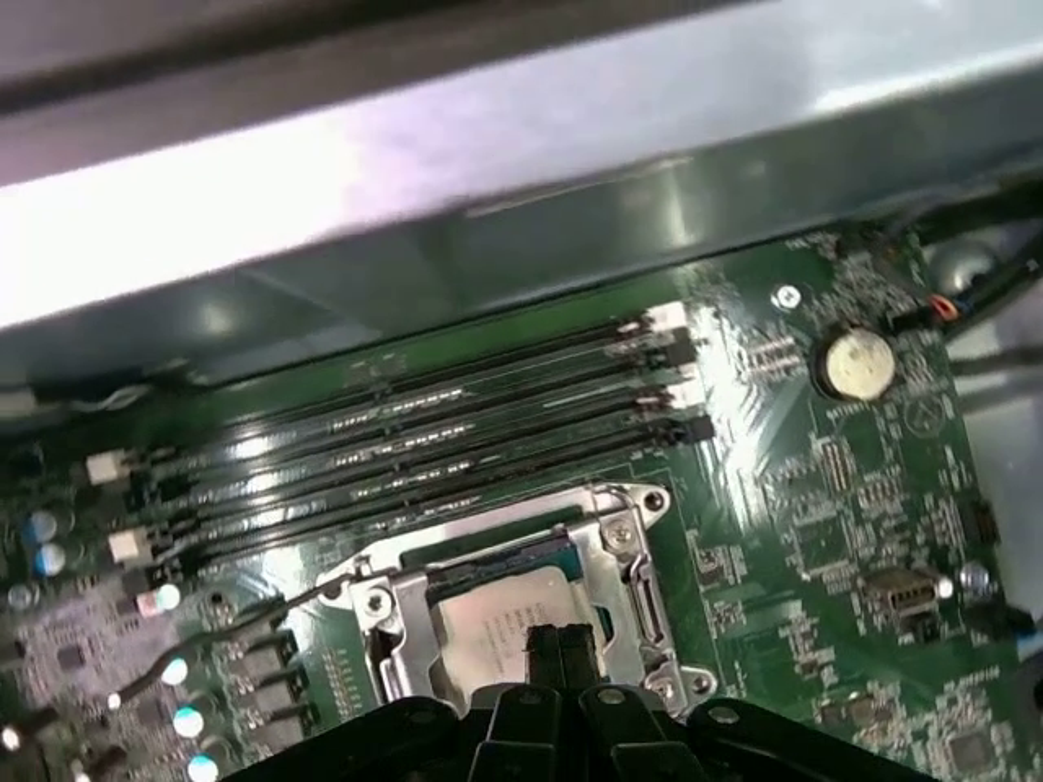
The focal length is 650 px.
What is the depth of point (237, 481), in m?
0.179
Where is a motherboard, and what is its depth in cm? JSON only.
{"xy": [817, 489], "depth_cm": 18.9}
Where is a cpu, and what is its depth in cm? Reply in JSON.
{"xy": [486, 624], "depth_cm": 17.6}
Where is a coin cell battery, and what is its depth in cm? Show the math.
Location: (856, 360)
Edges: (809, 363), (895, 363)
Apparent span = 895 - 809 = 86 px
Actual span ~ 2.4 cm
Depth = focal length * actual span / apparent span = 650 * 2.4 / 86 = 18.1 cm
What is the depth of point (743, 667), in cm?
18.9
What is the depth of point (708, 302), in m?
0.186
